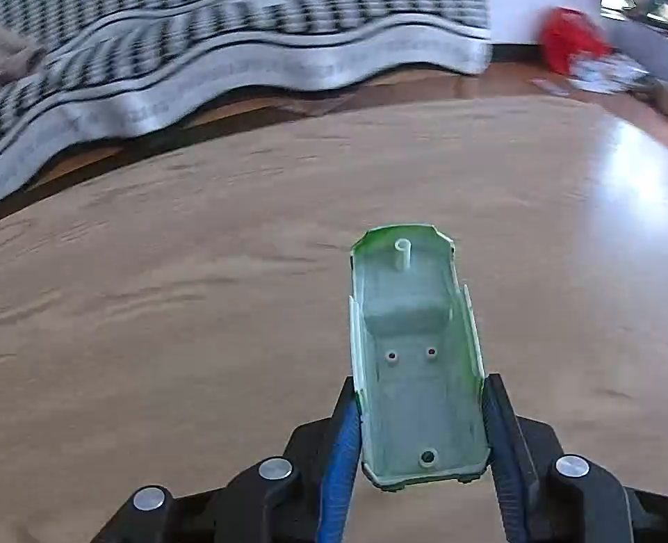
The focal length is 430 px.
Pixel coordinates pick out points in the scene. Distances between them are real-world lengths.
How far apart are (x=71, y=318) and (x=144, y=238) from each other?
0.095m

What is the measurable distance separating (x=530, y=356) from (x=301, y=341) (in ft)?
0.459

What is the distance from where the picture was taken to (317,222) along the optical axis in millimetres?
336

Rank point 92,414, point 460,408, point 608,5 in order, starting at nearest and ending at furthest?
point 460,408 < point 92,414 < point 608,5

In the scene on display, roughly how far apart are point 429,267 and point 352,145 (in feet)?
1.016

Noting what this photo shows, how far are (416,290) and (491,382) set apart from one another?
3.9cm

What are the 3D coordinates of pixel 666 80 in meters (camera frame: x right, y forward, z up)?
(1.805, 1.675, 1.125)

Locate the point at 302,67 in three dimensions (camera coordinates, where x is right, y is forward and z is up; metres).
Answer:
(-0.087, 0.876, 0.452)

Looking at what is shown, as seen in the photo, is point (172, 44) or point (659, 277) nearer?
point (659, 277)

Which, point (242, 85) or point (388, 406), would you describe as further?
point (242, 85)

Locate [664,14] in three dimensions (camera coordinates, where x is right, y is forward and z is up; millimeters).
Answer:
(1864, 1616, 1599)

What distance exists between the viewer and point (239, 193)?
375 mm

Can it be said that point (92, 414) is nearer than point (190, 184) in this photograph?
Yes

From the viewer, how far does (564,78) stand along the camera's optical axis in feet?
5.776

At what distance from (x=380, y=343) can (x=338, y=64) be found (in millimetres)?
917

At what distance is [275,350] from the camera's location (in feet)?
0.838

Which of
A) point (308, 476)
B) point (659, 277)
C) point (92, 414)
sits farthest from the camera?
point (659, 277)

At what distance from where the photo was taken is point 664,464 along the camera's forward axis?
0.547 feet

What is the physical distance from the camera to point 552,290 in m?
0.265

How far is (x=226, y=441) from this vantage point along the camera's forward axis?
8.48 inches

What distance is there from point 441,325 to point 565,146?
387 mm

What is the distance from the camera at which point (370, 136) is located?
0.429 meters

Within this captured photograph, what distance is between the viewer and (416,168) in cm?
38.0
